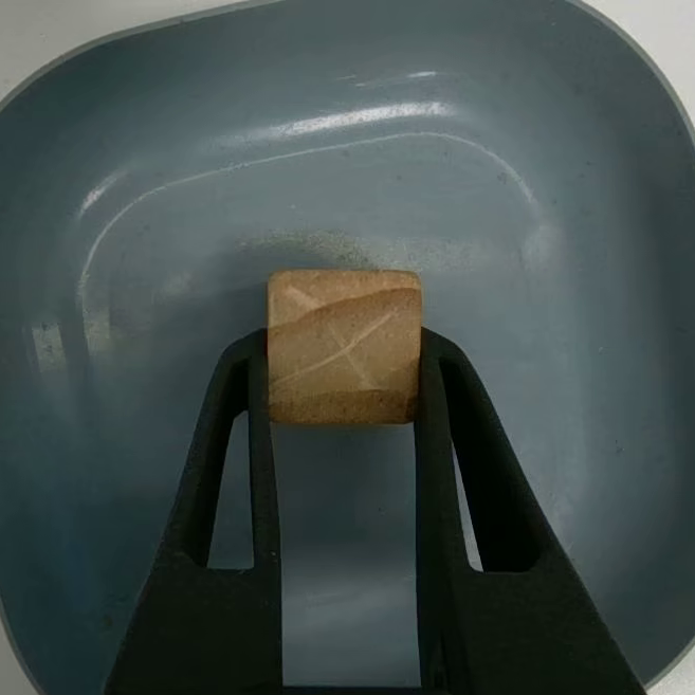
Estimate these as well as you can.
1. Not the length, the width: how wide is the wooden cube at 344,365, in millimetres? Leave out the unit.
24
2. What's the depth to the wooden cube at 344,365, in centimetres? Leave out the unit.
11.0
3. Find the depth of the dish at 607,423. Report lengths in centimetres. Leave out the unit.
13.6
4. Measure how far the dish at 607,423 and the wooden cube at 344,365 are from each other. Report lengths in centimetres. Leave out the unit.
6.2
